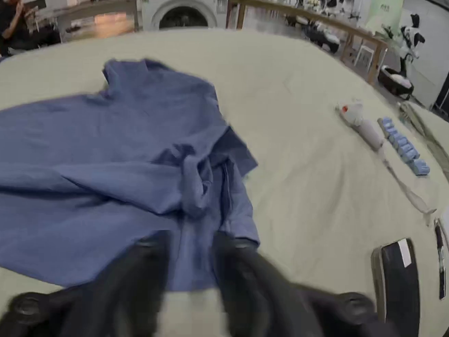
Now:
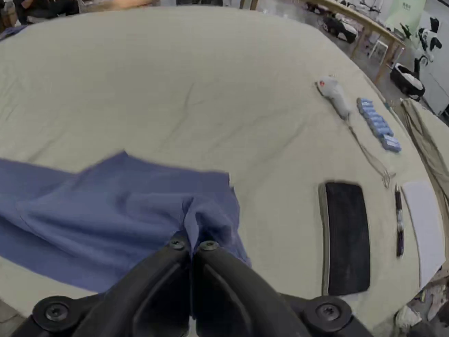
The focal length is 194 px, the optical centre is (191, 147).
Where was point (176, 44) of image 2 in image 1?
hidden
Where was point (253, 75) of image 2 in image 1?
[269, 109]
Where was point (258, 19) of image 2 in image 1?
[252, 38]
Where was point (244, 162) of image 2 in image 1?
[287, 251]
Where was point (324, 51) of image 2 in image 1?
[329, 68]
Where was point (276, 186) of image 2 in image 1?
[329, 275]
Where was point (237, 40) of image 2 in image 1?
[237, 65]
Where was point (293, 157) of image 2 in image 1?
[342, 224]
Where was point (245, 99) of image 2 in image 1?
[268, 147]
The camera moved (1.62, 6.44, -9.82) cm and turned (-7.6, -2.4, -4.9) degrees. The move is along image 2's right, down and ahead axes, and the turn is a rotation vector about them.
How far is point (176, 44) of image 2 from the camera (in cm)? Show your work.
In image 1: hidden, so can't triangulate
Depth ≈ 47.6 cm
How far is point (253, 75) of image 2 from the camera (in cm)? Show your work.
In image 1: (269, 109)
Lens distortion: too large to triangulate
Depth ≈ 39.3 cm
